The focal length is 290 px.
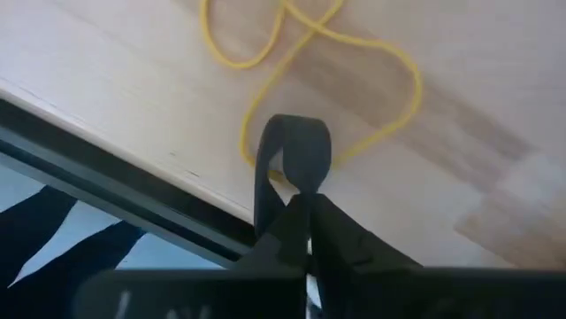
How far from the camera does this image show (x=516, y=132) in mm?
108

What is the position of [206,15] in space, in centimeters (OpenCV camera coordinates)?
(-2.6, -4.9, 9.8)

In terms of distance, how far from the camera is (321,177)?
116 millimetres

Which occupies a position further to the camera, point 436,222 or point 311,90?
point 436,222

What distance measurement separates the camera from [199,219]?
134mm

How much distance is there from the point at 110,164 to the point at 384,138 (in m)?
0.117

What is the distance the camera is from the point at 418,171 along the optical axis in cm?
11.7

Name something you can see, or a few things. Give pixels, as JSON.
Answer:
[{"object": "dark band", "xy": [294, 151]}]

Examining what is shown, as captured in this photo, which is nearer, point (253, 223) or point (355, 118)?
point (355, 118)

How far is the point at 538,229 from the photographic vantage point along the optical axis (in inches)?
4.91

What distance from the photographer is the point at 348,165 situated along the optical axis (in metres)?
0.118

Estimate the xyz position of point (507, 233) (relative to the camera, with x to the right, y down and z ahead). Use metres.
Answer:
(0.100, 0.033, 0.127)

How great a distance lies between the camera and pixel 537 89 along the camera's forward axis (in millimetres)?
101

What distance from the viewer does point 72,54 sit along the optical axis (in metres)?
0.106

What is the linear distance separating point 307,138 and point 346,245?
0.053 metres

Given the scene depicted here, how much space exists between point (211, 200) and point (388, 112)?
0.083 meters

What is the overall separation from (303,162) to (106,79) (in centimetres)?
8.3
